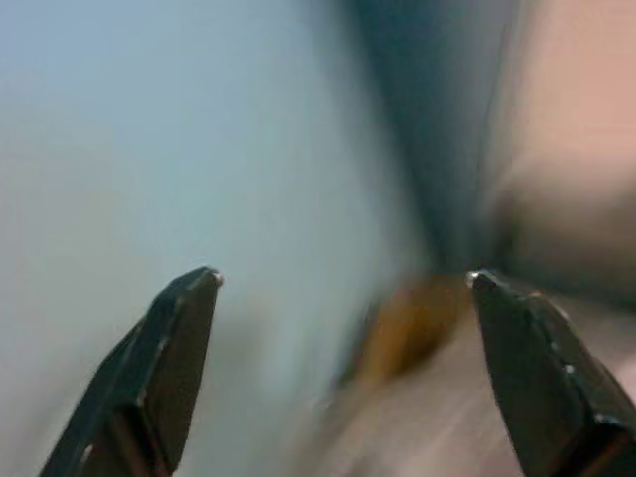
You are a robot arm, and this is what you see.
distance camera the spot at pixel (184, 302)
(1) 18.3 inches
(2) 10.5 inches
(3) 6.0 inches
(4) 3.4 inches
(4) 3.4 inches
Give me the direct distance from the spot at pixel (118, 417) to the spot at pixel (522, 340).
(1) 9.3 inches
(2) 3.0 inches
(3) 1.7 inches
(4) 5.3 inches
(2) 3.0 inches
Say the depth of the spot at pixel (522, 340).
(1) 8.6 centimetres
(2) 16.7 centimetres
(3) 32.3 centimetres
(1) 8.6 centimetres
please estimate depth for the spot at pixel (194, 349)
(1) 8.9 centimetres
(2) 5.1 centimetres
(1) 8.9 centimetres
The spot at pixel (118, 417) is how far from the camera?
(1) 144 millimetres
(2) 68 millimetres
(2) 68 millimetres
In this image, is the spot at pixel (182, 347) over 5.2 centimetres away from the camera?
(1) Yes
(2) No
(1) Yes
